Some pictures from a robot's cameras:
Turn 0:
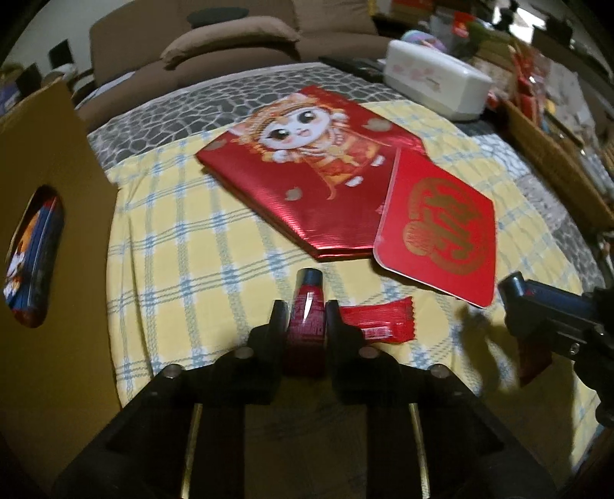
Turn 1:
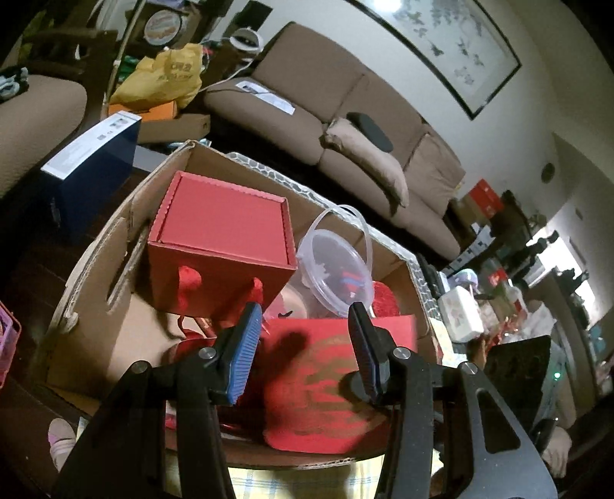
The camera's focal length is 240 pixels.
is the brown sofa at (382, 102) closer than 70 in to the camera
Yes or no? Yes
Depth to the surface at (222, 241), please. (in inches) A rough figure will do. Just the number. 7
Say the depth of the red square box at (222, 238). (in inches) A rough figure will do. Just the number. 7
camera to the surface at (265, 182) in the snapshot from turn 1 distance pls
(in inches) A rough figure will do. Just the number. 10
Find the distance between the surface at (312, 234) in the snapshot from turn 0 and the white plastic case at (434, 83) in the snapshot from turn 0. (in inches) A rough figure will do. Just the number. 13
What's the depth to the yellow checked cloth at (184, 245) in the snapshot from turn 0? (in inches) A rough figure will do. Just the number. 6
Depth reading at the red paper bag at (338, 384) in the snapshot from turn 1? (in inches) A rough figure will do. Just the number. 5
